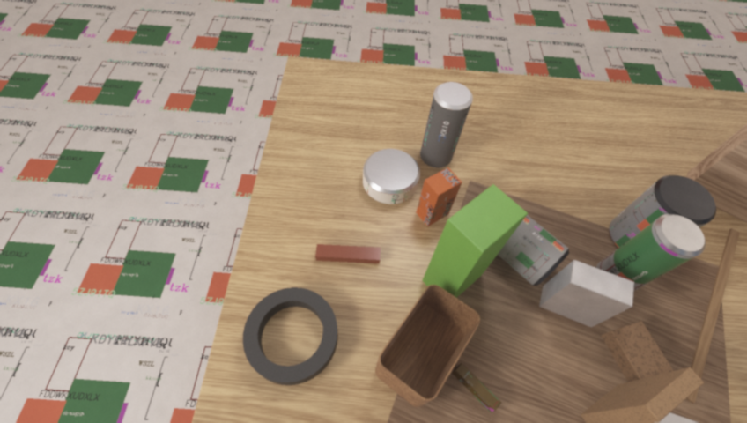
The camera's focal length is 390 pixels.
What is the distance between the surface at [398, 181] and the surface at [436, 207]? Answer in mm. 74 mm
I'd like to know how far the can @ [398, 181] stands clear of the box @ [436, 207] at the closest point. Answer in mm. 23 mm
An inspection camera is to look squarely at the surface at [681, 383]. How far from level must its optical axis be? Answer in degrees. 89°
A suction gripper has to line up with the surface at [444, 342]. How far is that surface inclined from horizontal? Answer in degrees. 0°
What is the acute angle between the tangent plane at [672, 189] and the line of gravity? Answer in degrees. 90°
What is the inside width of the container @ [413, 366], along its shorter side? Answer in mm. 66 mm
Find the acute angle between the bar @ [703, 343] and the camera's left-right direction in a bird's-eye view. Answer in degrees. 53°
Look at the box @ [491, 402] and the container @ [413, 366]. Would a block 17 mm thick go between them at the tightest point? no
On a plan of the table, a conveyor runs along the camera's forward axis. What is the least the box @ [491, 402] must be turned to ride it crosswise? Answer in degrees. 46°
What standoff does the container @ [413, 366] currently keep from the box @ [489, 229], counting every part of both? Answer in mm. 12 mm
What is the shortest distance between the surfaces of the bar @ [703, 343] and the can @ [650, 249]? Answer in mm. 92 mm
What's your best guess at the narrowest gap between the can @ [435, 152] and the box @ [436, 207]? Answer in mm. 60 mm
